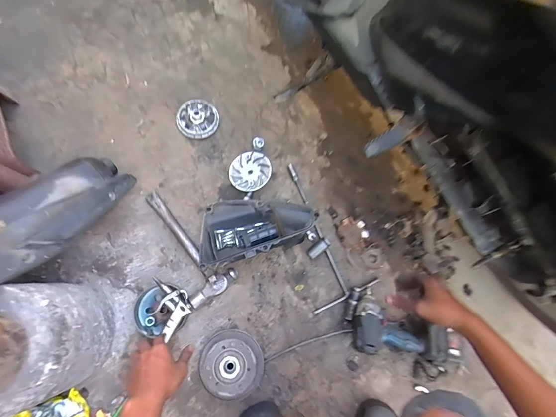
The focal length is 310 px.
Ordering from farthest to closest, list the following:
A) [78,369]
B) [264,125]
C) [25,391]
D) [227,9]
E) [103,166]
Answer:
[227,9] → [264,125] → [103,166] → [78,369] → [25,391]

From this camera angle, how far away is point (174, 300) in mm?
690

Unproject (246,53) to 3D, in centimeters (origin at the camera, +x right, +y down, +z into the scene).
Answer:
(-9.3, -46.6, 94.3)

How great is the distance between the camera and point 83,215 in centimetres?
63.6

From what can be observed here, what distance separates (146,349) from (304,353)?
1.203ft

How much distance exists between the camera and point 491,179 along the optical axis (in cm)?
55.7

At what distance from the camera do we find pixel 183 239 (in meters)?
0.76

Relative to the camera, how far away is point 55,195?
0.61 m

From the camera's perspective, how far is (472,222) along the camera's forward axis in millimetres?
689

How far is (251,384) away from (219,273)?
0.805 feet

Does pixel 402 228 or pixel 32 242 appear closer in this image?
pixel 32 242

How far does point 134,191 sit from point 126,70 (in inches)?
14.10

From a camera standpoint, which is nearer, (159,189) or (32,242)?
(32,242)

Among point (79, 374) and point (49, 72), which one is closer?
point (79, 374)

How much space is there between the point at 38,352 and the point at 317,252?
573 mm

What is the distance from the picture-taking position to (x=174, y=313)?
68.2 cm

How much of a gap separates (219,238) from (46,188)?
1.198 ft

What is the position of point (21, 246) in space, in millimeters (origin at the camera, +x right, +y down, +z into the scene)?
(-436, 65, 533)

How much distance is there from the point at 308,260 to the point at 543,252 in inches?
18.18

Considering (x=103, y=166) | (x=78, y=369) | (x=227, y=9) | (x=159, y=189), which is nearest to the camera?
(x=78, y=369)

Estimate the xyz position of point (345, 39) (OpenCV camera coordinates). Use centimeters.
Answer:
(14.1, -35.1, 65.0)

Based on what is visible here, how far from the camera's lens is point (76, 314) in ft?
1.88

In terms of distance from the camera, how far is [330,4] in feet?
2.17
